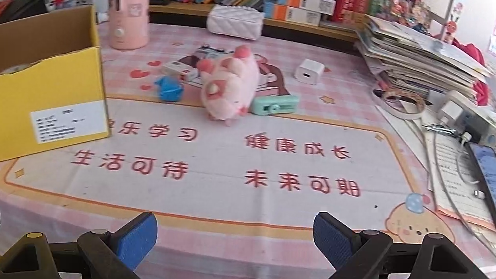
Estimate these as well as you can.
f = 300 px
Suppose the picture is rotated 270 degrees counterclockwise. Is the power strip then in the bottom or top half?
bottom
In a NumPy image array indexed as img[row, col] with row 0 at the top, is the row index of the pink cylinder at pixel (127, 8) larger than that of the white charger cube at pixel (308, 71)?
no
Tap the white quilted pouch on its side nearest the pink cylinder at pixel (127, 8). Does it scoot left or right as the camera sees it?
right
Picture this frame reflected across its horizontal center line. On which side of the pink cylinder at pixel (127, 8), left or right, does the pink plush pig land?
right
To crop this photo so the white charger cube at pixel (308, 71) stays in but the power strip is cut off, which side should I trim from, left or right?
right
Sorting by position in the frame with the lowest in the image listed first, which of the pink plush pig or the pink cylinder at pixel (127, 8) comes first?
the pink plush pig
